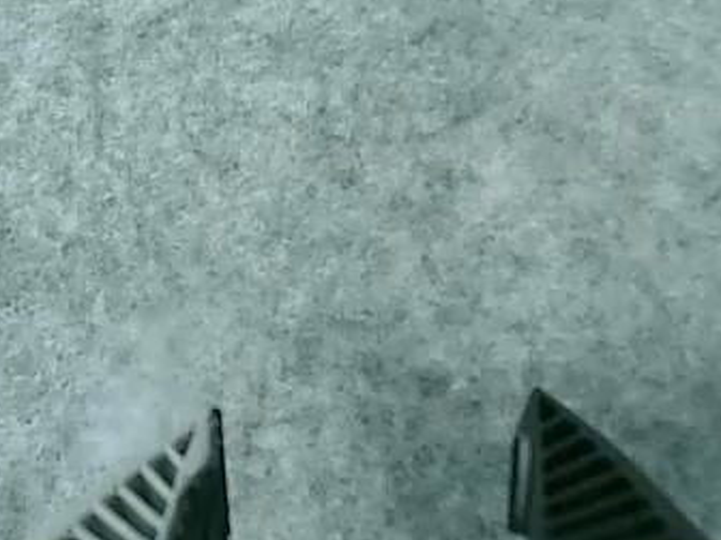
- distance from camera to the spot at pixel <361, 67>: 15.2 cm
- the spot at pixel <329, 48> depth (from camera): 15.4 cm
- lens-to-spot at pixel <28, 202> distance: 17.2 cm
- Distance (the spot at pixel <28, 202>, the spot at pixel <361, 67>): 6.5 cm
